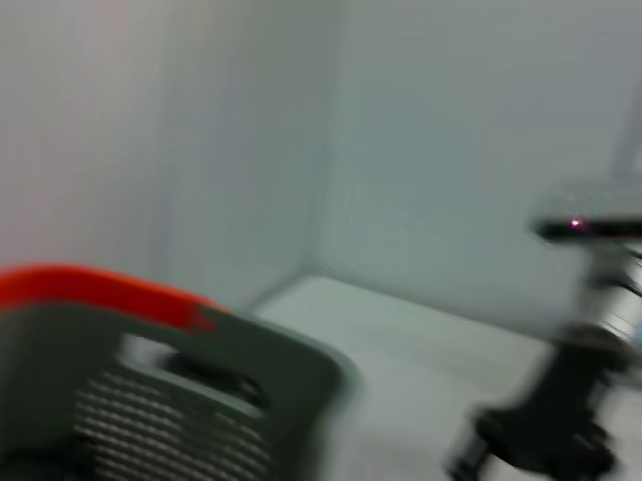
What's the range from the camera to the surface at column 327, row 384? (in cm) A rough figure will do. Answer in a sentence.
In camera coordinates, the surface at column 327, row 384 has a depth of 34 cm.
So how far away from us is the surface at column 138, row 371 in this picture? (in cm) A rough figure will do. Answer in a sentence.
The surface at column 138, row 371 is at a depth of 41 cm.
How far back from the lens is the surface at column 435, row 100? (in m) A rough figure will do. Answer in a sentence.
The surface at column 435, row 100 sits 0.80 m from the camera.
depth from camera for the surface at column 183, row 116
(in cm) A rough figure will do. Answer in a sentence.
The surface at column 183, row 116 has a depth from the camera of 59 cm.
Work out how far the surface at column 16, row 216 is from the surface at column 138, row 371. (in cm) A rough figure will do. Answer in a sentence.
Measured point to point, the surface at column 16, row 216 and the surface at column 138, row 371 are 15 cm apart.
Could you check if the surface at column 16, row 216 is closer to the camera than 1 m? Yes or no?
yes
